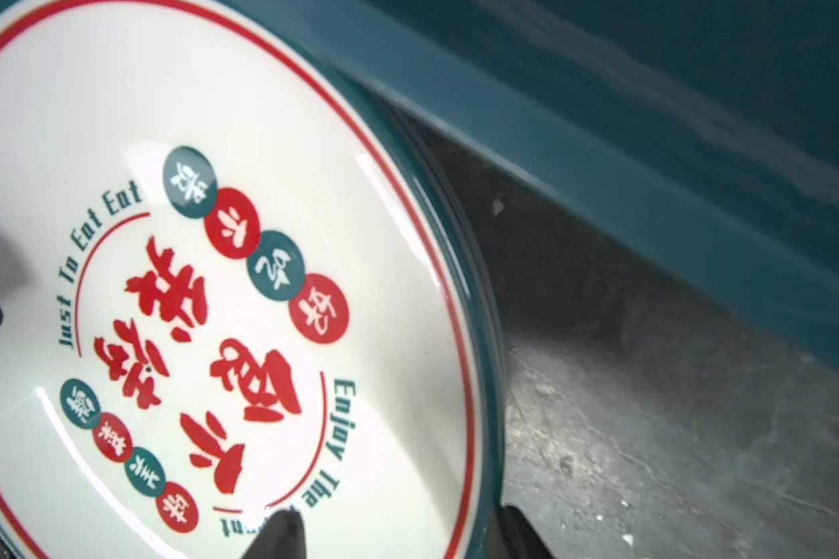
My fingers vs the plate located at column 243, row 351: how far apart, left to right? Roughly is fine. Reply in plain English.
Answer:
The TCP must translate sideways to align with the plate located at column 243, row 351, by 4 cm left.
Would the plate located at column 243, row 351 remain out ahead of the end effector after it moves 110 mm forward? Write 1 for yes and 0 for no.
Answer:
0
